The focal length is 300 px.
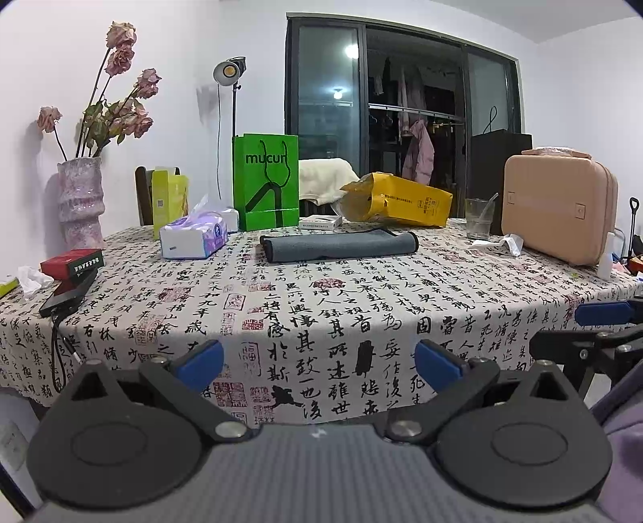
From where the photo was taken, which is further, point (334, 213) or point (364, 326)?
point (334, 213)

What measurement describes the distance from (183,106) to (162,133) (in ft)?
1.23

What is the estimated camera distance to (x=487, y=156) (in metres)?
0.79

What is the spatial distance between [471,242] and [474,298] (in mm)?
383

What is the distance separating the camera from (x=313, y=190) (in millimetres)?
1726

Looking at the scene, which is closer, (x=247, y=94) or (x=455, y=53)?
(x=247, y=94)

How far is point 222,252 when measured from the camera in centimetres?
58.4

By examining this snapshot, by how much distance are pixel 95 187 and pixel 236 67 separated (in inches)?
61.46

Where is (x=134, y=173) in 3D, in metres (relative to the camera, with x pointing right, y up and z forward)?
(-0.735, 0.370, 0.983)

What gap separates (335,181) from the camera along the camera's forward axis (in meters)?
1.72

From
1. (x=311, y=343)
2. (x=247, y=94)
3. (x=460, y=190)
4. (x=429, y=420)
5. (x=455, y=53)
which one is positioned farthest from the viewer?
(x=460, y=190)

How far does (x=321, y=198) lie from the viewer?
172.9cm

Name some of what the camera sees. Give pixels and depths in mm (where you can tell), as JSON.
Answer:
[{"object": "yellow bag", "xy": [402, 199], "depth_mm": 786}, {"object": "calligraphy tablecloth", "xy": [321, 305], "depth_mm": 346}, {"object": "glass", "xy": [479, 218]}, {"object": "green paper bag", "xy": [265, 181], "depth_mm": 801}, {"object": "grey towel", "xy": [340, 246], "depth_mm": 529}, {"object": "small white box", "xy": [320, 222], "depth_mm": 814}]

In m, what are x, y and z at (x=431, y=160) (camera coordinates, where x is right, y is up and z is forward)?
(1.150, 1.093, 2.788)

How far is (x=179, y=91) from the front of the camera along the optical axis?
1.35 meters

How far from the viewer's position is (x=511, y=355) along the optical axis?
33.8 cm

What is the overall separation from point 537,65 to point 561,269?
10.915 feet

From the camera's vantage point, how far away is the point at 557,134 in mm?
2294
